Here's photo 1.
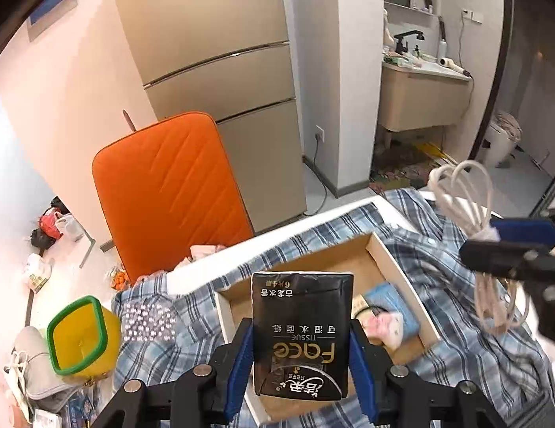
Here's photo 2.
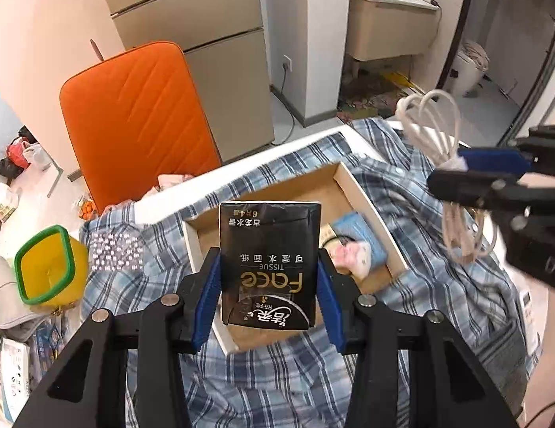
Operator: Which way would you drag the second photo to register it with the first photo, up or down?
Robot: down
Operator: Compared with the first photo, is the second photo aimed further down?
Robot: yes
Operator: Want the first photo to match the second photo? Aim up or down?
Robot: down
